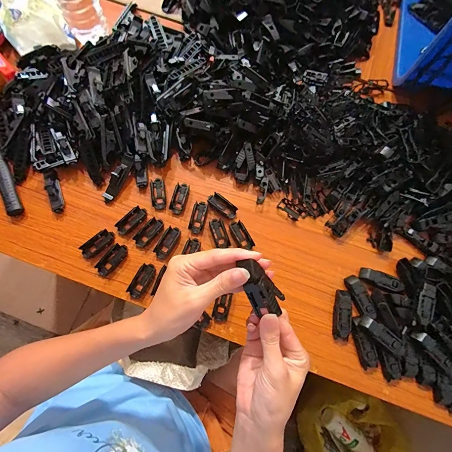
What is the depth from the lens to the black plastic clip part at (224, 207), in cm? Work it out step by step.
Edges: (209, 196), (235, 216)
Real size across the view ≈ 5.2 cm
Size in pixels = √((235 - 209)² + (216 - 196)²) = 33 px
Focal length ≈ 280 px
Distance from the camera = focal length · real size / size in pixels = 280 · 5.2 / 33 = 44.1 cm
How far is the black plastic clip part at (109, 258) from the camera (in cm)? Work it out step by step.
Edges: (125, 245), (98, 274)
Real size across the view ≈ 5.6 cm
Size in pixels = √((125 - 98)² + (274 - 245)²) = 40 px
Distance from the camera = focal length · real size / size in pixels = 280 · 5.6 / 40 = 39.2 cm
